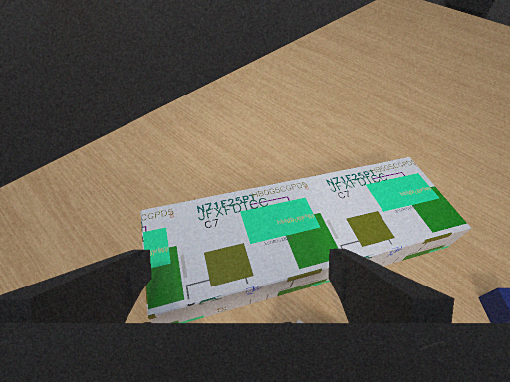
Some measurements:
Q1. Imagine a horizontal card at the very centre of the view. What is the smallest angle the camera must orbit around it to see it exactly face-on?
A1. About 38 degrees.

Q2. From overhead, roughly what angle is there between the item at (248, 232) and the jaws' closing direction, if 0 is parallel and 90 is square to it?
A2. About 17 degrees.

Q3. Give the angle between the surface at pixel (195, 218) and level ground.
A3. About 0 degrees.

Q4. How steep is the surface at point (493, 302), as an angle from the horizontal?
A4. About 90 degrees.

